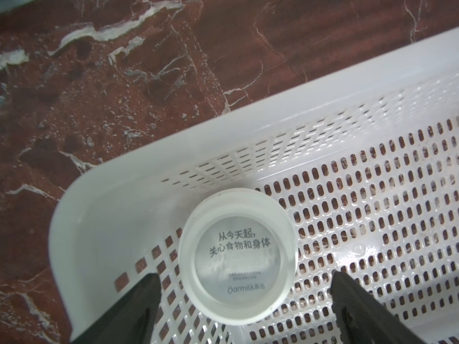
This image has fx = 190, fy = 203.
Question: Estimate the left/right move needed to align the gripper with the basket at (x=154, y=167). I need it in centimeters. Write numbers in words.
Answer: left by four centimetres

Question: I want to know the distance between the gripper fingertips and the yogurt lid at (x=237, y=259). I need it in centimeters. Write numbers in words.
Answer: one centimetre

